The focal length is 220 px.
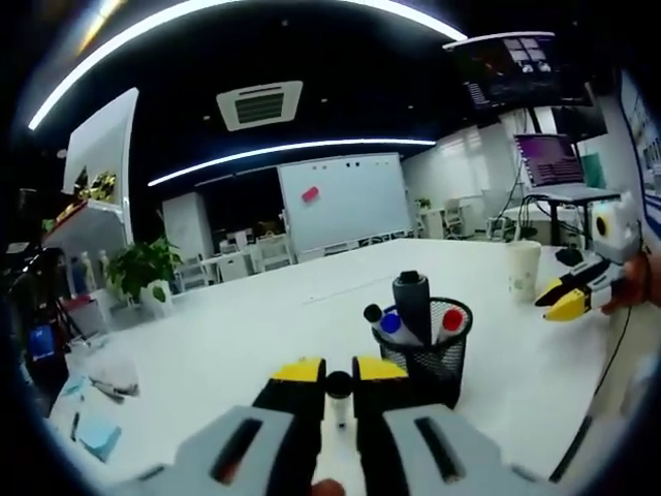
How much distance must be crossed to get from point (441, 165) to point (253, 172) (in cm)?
523.4

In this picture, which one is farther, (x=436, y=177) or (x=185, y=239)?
(x=436, y=177)

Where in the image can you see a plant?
[139, 268]

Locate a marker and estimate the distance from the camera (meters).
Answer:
[338, 392], 0.084 meters

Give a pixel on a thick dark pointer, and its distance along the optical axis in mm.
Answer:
(410, 300), 134 mm

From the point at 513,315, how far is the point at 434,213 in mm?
4035

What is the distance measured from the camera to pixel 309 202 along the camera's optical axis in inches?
54.20

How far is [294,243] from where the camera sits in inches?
54.18

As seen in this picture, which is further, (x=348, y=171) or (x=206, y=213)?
(x=206, y=213)

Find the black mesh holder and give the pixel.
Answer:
(430, 350)

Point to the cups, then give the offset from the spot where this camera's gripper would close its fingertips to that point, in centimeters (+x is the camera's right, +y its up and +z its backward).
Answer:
(522,272), offset (30.5, 1.5, -13.6)

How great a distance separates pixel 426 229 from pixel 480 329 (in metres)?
3.967

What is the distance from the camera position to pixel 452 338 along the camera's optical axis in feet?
0.422

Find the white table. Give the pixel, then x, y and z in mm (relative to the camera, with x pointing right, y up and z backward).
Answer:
(258,330), at (-174, -174, -433)

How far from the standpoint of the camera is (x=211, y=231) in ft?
17.894

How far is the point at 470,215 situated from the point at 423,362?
529.3 cm

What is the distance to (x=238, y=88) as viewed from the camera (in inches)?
65.22

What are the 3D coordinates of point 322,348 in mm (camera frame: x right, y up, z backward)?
(-25, -158, -326)

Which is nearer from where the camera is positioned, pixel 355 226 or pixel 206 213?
pixel 355 226

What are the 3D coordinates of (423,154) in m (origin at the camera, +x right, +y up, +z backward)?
(2.539, 2.845, -5.604)

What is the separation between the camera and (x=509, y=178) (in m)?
3.404

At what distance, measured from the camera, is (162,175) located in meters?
3.101

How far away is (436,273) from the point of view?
0.547 m
